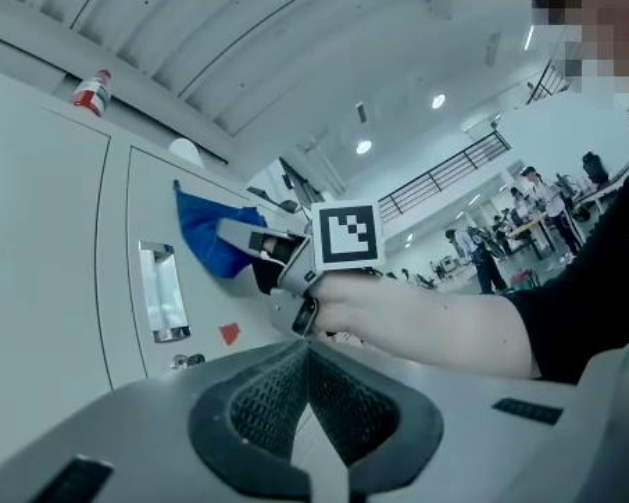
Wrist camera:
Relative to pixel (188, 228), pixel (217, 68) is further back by 26 inches.
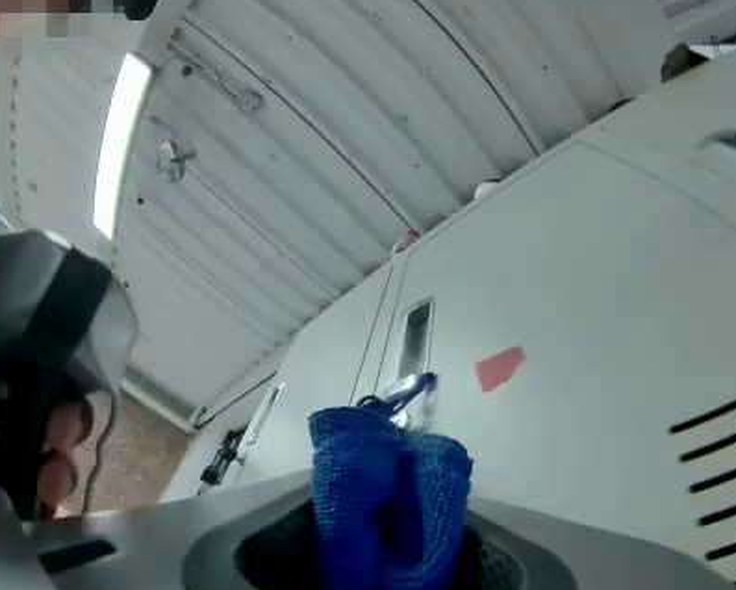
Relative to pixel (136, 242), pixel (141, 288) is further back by 13 inches.
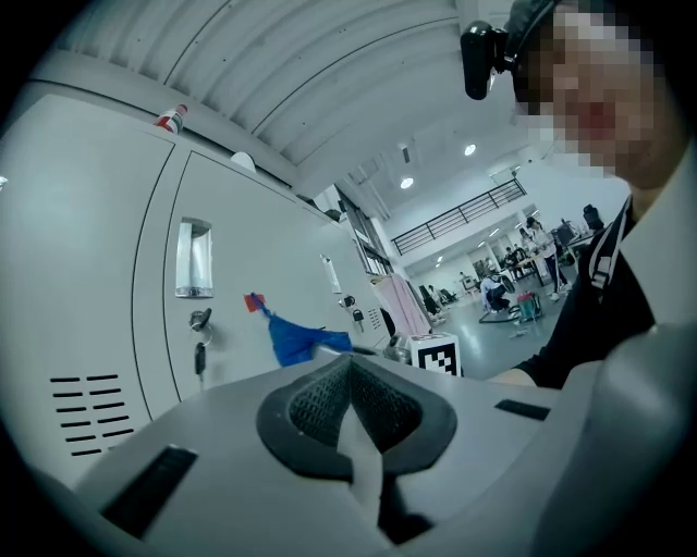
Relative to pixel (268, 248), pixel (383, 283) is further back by 42 inches.
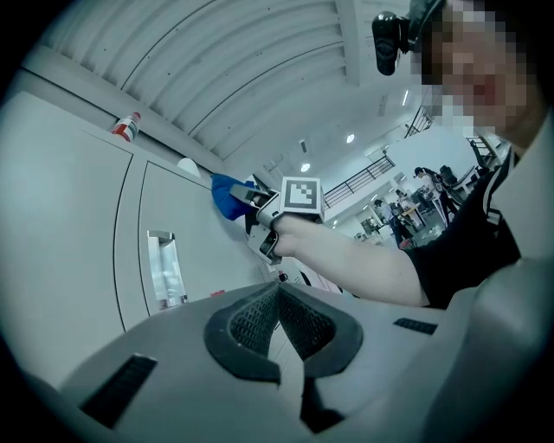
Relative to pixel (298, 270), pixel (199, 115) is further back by 10 inches.
